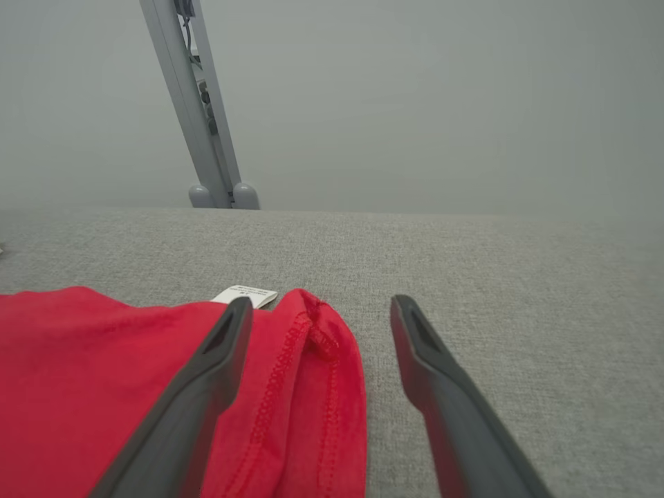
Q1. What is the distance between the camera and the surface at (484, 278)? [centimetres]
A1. The camera is 20.1 cm from the surface at (484, 278).

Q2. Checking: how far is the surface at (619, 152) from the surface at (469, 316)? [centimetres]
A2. About 42.3 cm, straight-line.

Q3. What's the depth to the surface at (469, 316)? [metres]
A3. Around 0.176 m.

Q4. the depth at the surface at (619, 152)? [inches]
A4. The camera is 17.5 in from the surface at (619, 152).

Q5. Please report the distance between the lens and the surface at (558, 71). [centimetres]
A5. About 40.5 cm.

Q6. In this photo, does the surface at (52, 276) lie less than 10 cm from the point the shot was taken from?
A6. No.

